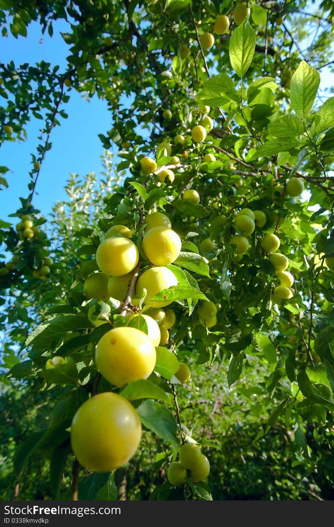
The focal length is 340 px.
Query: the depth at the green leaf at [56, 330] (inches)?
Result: 7.8 inches
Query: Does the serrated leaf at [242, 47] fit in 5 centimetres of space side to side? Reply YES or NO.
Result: YES
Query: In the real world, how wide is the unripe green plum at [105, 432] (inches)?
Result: 1.1 inches
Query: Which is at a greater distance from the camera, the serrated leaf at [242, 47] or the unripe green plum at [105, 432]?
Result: The serrated leaf
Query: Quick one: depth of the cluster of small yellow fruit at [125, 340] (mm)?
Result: 146 millimetres
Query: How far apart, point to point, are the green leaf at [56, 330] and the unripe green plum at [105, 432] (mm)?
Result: 85 millimetres
